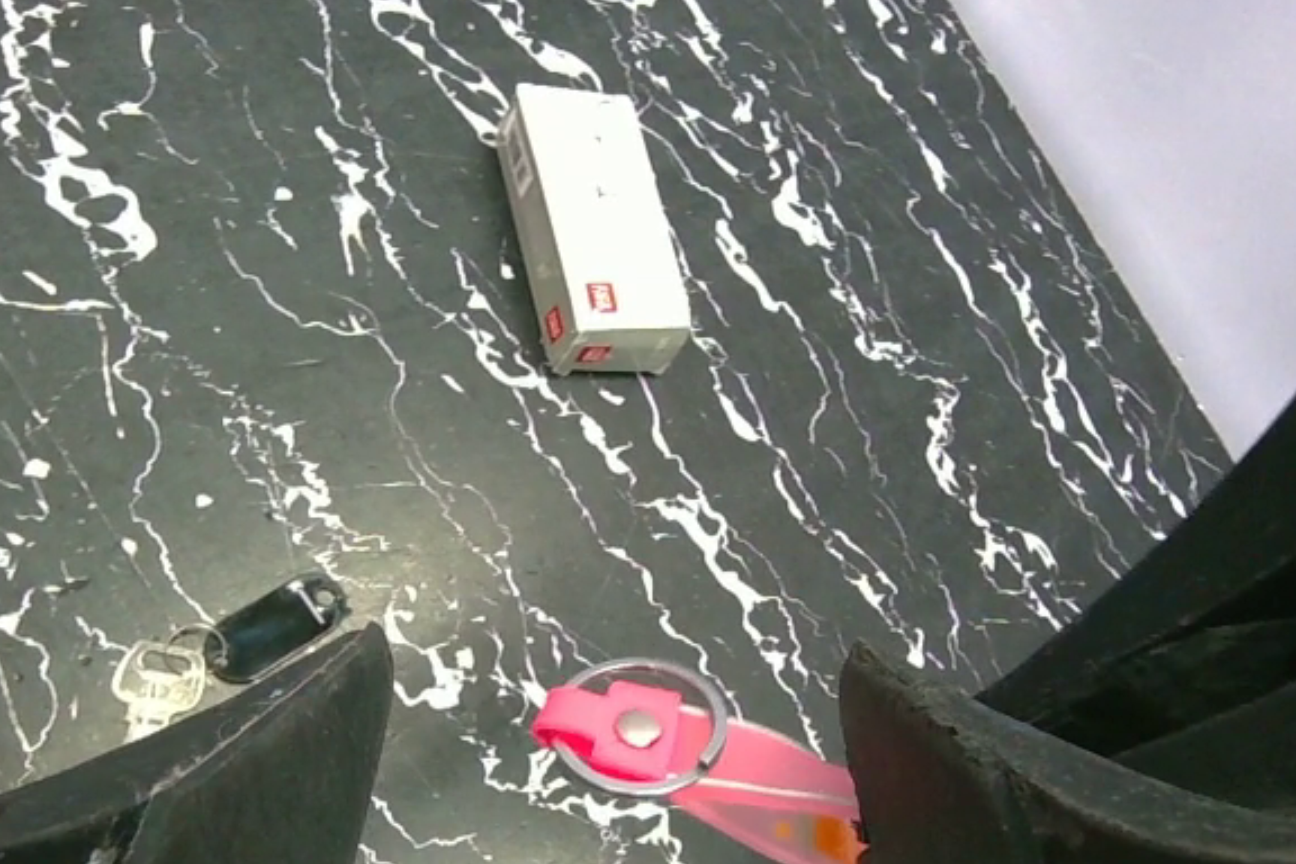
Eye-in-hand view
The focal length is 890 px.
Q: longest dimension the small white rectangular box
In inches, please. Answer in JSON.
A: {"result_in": 4.6}
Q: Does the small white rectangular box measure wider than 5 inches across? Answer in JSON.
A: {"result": false}
